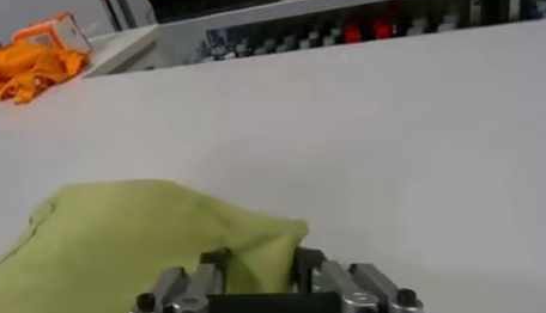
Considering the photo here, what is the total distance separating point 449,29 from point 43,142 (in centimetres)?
90.1

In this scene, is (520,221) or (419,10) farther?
(419,10)

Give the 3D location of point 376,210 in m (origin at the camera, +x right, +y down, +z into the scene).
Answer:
(0.067, 0.036, 0.262)

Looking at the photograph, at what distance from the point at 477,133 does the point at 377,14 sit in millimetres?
888

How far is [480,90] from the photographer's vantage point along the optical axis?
0.34 metres

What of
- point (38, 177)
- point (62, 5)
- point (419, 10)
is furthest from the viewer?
point (62, 5)

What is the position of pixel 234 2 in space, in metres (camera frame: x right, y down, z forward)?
(-0.107, -0.417, 1.091)

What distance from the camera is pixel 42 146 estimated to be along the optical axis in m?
0.52

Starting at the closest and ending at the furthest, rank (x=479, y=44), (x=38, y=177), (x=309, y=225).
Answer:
(x=309, y=225) < (x=479, y=44) < (x=38, y=177)

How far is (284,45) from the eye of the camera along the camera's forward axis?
1.21 meters

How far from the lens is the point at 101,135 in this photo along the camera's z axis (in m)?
0.49

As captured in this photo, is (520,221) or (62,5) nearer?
(520,221)

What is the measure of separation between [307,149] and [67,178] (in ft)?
0.88

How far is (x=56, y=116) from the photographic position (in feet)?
1.97

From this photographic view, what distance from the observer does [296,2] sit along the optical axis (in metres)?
0.99

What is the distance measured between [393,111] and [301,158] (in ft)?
0.30

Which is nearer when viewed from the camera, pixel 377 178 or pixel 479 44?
pixel 377 178

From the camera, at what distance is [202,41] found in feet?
4.33

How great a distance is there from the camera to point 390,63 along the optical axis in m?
0.42

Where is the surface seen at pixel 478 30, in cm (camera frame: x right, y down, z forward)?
(21.1, -13.0, 42.3)

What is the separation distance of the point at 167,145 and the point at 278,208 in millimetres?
182

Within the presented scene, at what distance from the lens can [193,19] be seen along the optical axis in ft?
3.78

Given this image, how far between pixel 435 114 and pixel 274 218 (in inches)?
6.43
